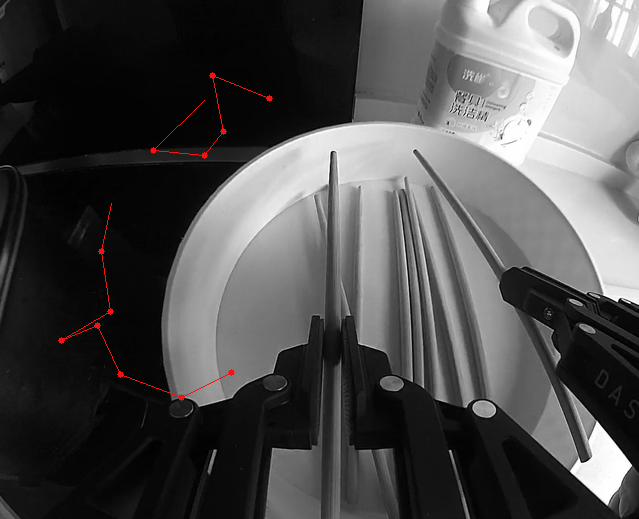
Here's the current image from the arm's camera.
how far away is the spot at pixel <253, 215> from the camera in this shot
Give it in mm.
Approx. 213 mm
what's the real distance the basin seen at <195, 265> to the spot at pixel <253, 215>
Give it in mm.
Approx. 65 mm
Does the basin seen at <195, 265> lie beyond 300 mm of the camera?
Nope
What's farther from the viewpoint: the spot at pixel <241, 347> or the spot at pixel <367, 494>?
The spot at pixel <241, 347>
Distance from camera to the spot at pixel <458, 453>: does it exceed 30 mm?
Yep
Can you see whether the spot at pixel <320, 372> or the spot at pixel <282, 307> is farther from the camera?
The spot at pixel <282, 307>
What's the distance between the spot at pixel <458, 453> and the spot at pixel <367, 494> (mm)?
Approx. 115 mm
